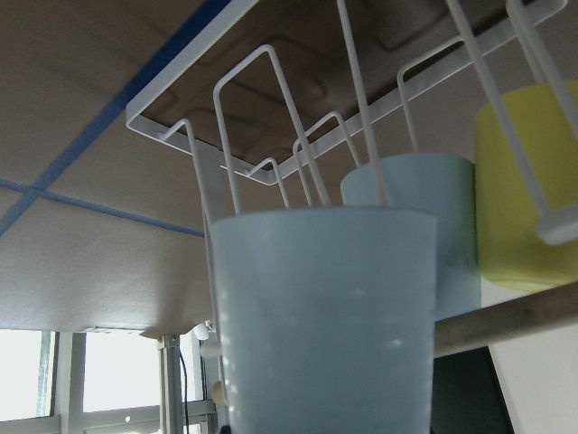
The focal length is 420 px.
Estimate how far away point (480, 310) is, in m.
0.157
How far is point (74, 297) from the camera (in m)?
0.546
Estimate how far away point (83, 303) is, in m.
0.573
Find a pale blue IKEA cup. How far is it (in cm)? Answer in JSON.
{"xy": [323, 288], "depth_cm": 10.0}
